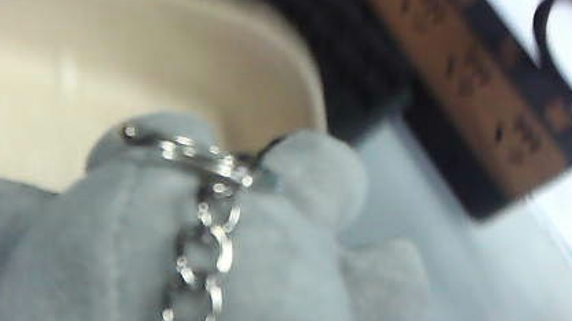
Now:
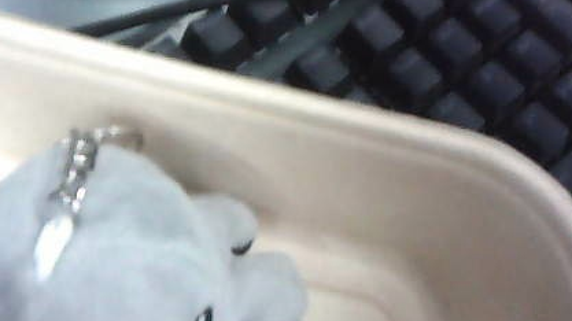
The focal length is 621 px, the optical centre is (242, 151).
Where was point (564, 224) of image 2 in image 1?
[306, 95]
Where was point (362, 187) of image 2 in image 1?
[193, 77]
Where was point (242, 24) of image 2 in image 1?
out of view
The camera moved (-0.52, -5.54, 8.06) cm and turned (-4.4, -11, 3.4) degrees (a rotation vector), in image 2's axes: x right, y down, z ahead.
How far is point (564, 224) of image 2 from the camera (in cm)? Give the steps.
Match in image 1: (306, 95)
Lens distortion: small
Without the rotation = (306, 95) rotated by (4.4, 11, -3.4) degrees = (427, 36)
Disparity in y = 36 − 224 = -188 px
Pixels from centre = 36 − 151 = -115 px
Depth = (focal length × move down − pixels from centre × move ahead) / disparity = (621 × (-5.54) − (-115) × 8.06) / (-188) = (-3440.34 − (-926.9)) / (-188) = -2513.44 / (-188) = 13.4 cm
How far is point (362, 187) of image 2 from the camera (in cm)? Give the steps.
Match in image 1: (193, 77)
Lens distortion: small
Without the rotation = (193, 77) rotated by (4.4, 11, -3.4) degrees = (307, 27)
Disparity in y = 27 − 187 = -160 px
Pixels from centre = 27 − 151 = -124 px
Depth = (focal length × move down − pixels from centre × move ahead) / disparity = (621 × (-5.54) − (-124) × 8.06) / (-160) = (-3440.34 − (-999.44)) / (-160) = -2440.9 / (-160) = 15.3 cm
